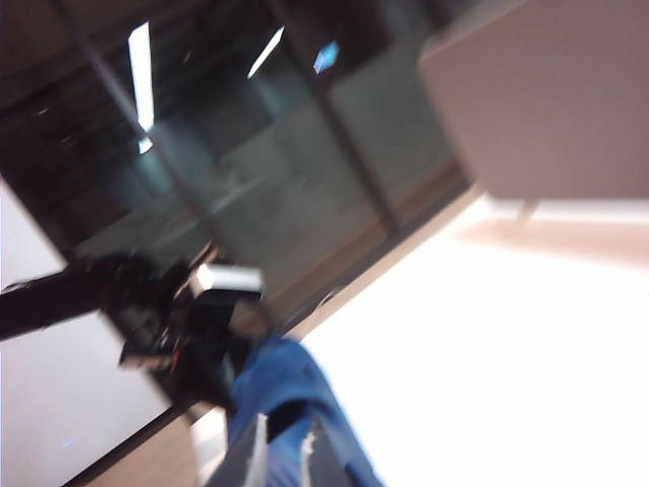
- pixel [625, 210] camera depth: 2.2 feet
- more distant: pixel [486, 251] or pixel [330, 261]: Pixel [330, 261]
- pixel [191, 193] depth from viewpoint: 9.4 feet
